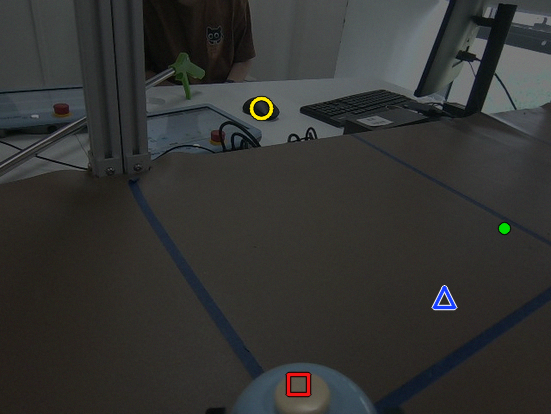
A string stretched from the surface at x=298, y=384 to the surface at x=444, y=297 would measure 254 mm.
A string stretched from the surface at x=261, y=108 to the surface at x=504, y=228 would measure 677 mm.
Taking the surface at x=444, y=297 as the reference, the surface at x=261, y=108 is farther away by 652 mm.
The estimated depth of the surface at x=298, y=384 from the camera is 160 mm.
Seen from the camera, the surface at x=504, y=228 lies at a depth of 492 mm.
